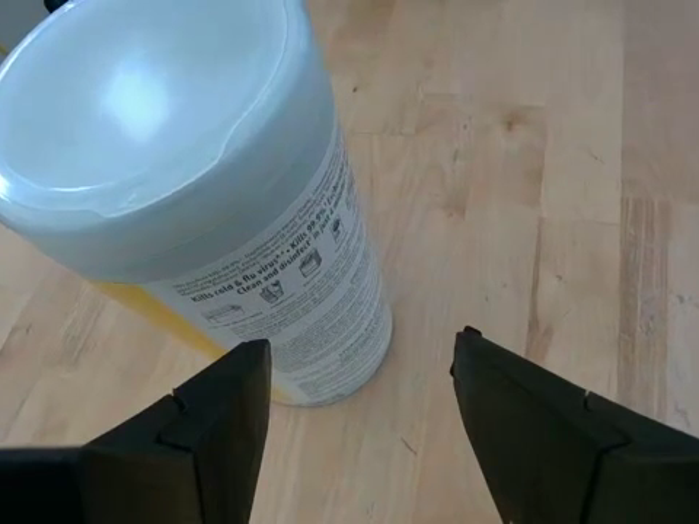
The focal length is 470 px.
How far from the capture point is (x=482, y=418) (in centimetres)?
9.1

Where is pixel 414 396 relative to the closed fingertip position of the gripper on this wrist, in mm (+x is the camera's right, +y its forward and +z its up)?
(35, 167, -58)

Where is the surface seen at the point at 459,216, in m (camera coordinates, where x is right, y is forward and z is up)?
(0.074, 0.327, 0.031)

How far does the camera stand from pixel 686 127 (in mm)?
327

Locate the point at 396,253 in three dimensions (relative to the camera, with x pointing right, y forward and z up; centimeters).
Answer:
(3.1, 32.2, 0.5)

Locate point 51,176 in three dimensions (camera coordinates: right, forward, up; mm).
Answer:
(-77, 116, 22)

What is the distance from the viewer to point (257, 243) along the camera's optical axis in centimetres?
13.2

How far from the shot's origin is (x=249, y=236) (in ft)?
0.421

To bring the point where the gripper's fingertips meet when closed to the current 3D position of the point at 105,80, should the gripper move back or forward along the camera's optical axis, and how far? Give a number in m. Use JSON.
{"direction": "forward", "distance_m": 0.020}

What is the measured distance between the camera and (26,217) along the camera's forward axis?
0.369 feet

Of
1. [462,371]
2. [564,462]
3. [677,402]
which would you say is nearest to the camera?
[564,462]

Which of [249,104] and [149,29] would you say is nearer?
[249,104]

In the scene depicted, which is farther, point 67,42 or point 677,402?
point 677,402

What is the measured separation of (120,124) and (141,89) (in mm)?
12

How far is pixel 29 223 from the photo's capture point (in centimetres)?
11.3

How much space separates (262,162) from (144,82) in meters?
0.045

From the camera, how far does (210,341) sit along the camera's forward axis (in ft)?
0.564

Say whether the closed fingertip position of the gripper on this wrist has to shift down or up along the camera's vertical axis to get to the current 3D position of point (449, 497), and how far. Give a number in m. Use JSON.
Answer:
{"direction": "down", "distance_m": 0.104}

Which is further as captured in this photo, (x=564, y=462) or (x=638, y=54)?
(x=638, y=54)

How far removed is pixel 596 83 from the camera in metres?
0.357

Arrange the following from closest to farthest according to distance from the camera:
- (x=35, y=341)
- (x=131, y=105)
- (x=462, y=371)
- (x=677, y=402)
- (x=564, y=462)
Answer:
(x=564, y=462)
(x=462, y=371)
(x=131, y=105)
(x=677, y=402)
(x=35, y=341)

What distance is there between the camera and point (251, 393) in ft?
0.269

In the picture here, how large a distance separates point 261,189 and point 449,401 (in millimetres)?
198

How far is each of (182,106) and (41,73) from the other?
5.4 cm

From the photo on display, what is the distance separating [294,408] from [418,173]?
0.186 metres

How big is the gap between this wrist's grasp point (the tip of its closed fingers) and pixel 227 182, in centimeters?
5.1

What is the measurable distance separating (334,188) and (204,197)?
0.162 ft
